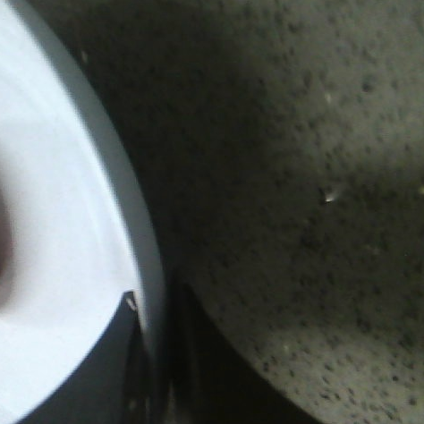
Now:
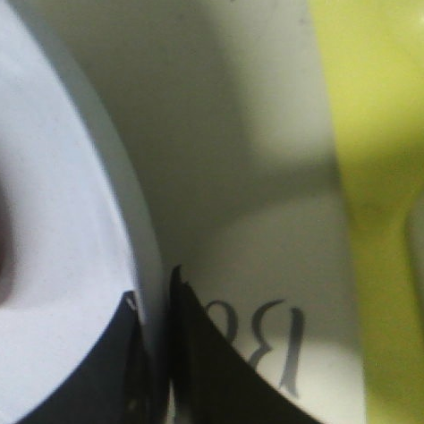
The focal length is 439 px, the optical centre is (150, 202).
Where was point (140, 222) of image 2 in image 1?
moved
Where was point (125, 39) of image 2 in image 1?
out of view
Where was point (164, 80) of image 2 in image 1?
out of view
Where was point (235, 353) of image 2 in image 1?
on the gripper
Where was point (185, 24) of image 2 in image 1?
out of view
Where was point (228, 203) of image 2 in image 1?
out of view
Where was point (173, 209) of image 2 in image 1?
out of view
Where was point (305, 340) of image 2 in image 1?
out of view
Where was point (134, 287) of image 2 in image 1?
moved
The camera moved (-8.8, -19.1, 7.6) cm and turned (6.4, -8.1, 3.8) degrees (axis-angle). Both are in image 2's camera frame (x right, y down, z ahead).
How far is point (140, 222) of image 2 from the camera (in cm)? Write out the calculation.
In image 1: it moved, so can't triangulate
Depth ≈ 10.0 cm
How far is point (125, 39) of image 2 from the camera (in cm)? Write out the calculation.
In image 1: out of view, so can't triangulate
Depth ≈ 15.7 cm
